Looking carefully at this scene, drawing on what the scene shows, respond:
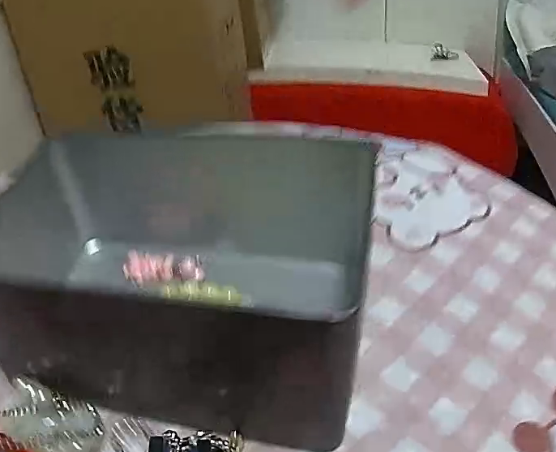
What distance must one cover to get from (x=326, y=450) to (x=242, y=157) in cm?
11.6

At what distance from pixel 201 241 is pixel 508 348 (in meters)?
0.146

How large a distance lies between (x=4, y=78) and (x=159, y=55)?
35.0 centimetres

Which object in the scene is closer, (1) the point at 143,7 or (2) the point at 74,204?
(2) the point at 74,204

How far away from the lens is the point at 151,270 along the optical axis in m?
0.224

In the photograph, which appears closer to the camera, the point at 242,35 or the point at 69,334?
the point at 69,334

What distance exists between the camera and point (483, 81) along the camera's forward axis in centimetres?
127.7

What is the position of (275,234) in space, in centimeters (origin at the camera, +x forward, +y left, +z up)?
(22.4, 0.1, -0.4)

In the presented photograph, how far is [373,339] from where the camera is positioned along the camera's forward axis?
0.195m

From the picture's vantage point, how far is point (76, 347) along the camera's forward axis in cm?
14.9

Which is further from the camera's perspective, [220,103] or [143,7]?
[220,103]

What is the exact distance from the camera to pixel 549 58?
1.149 metres

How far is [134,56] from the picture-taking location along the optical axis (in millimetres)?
962

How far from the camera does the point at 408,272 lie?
0.735 ft

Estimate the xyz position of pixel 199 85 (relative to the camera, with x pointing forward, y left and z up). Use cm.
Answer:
(100.3, 15.0, 29.3)

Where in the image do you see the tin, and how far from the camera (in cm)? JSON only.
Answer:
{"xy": [194, 361], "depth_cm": 14.0}

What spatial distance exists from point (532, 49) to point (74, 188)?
139.5 cm

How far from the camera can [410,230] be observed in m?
0.247
